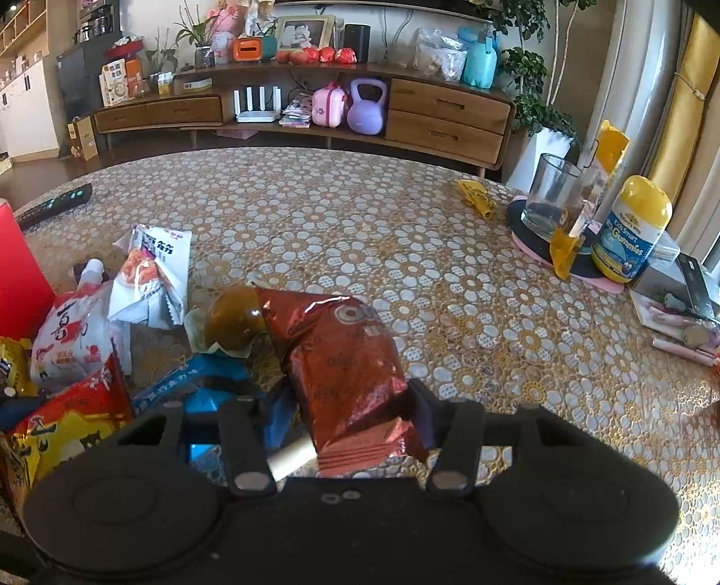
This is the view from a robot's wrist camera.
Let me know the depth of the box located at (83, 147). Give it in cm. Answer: 158.9 centimeters
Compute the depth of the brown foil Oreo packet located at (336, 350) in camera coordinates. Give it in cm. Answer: 12.0 centimeters
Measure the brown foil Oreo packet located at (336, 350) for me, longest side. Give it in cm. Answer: 7.2 centimeters
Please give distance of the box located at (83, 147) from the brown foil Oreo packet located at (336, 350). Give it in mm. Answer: 2642 millimeters
